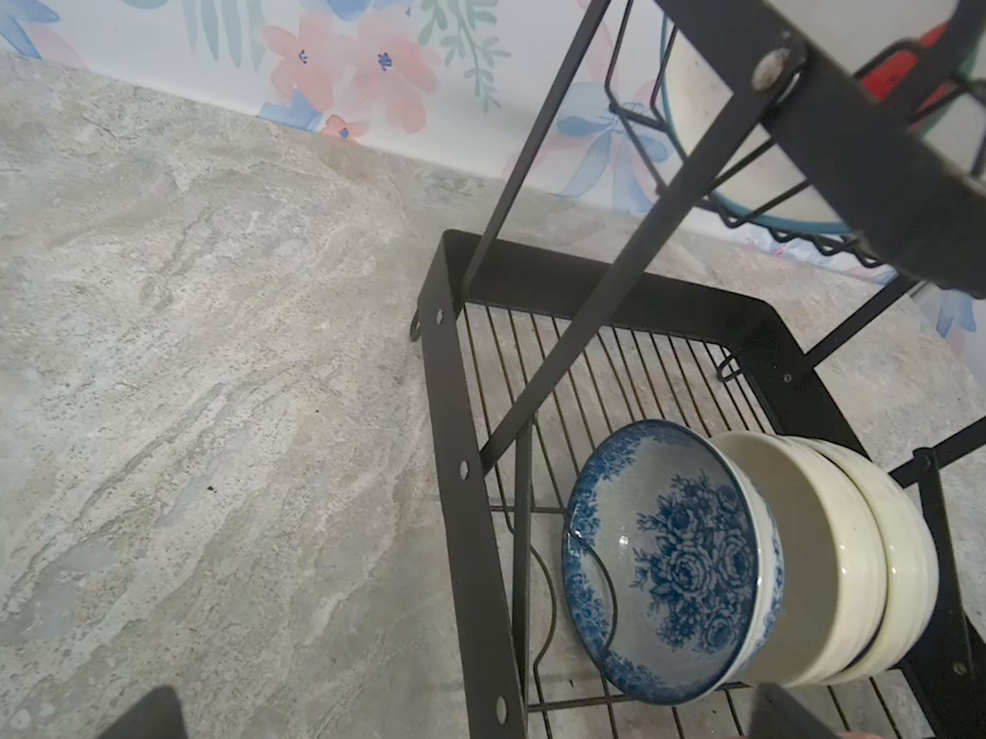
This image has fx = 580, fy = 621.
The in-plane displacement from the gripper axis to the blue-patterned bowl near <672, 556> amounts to 11.1 cm right and 12.3 cm down.
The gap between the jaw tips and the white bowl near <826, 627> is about 21.3 cm.
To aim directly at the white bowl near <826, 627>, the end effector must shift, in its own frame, down.
